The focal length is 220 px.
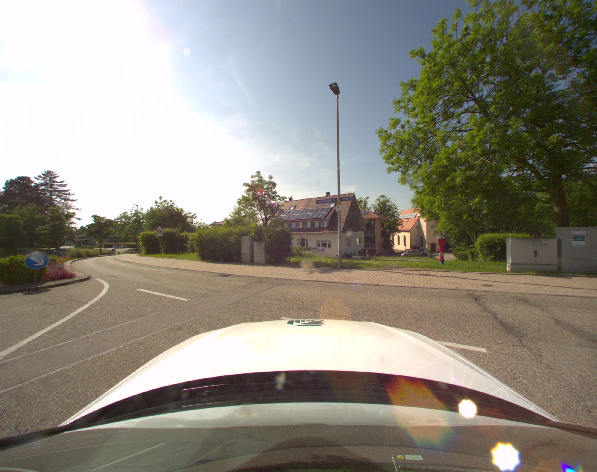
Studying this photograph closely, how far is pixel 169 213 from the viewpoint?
34912mm

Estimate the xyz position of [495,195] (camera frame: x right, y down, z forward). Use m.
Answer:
(6.55, -1.31, 7.59)

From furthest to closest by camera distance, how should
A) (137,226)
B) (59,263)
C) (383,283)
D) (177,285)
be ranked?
(137,226), (59,263), (177,285), (383,283)

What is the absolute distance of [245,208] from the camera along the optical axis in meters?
14.7

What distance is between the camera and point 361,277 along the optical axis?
7.61 metres

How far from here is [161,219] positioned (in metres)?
33.6

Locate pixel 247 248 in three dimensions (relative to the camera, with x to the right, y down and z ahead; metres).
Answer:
(-3.10, 0.79, 12.62)

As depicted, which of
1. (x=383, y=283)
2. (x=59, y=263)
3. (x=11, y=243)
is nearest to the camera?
(x=383, y=283)

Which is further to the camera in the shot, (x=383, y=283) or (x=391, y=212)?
(x=391, y=212)

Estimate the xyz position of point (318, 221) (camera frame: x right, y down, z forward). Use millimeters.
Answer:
(2585, -2089, 36186)

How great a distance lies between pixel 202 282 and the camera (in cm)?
794

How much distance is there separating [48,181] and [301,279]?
96.5 metres

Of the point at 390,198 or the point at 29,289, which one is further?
the point at 390,198

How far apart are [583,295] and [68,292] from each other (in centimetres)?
1359

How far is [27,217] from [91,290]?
7919 cm

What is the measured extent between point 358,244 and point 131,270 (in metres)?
33.7

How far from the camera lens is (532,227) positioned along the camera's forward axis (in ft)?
65.4

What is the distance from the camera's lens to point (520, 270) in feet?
24.0

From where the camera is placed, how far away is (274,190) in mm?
12398

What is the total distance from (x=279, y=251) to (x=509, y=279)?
9090 mm

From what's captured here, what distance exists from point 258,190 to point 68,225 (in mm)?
51410

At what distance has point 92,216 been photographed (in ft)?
176

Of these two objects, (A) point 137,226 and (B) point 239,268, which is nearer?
(B) point 239,268
